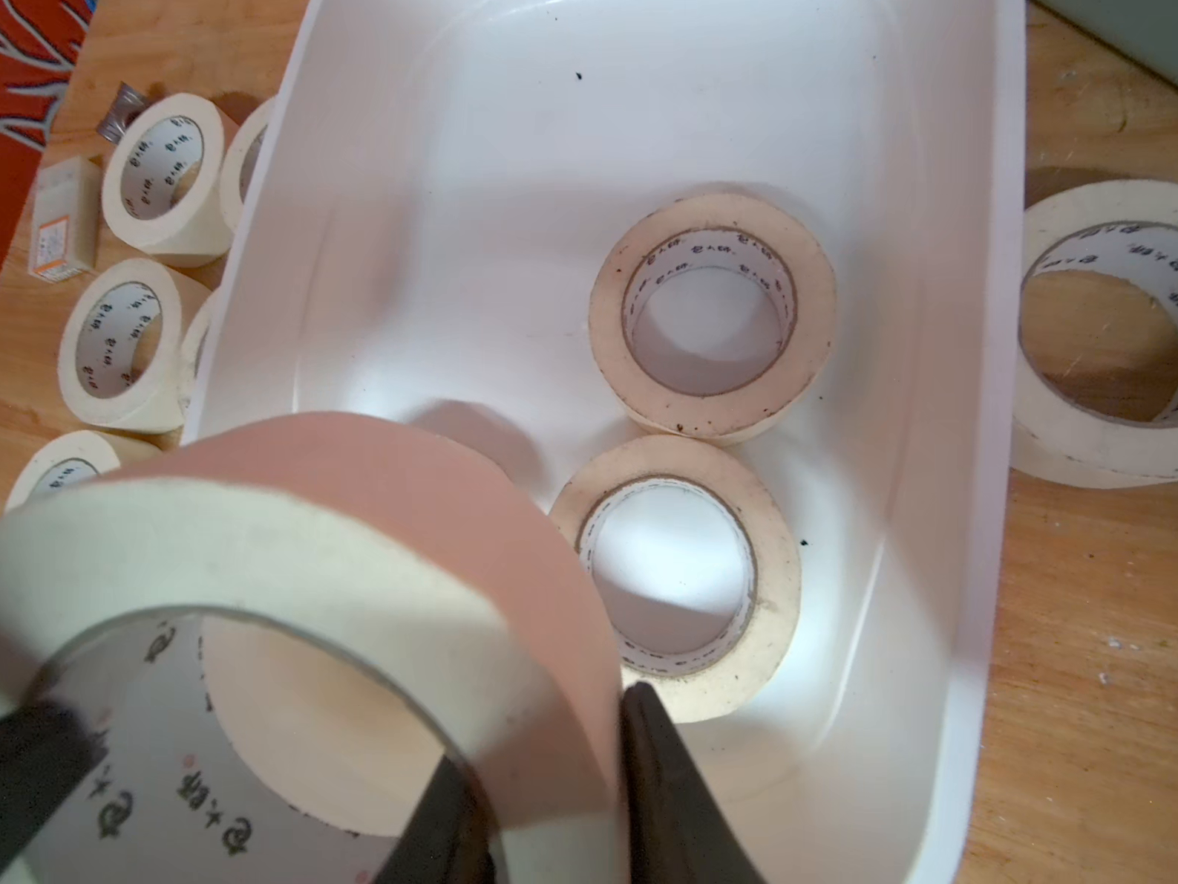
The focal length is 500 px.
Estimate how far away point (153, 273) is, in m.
0.36
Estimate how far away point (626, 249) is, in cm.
26.1
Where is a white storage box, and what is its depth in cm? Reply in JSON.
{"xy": [456, 173], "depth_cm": 34.6}
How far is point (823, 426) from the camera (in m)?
0.25
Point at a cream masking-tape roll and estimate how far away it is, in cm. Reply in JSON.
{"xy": [1080, 452], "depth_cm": 19.5}
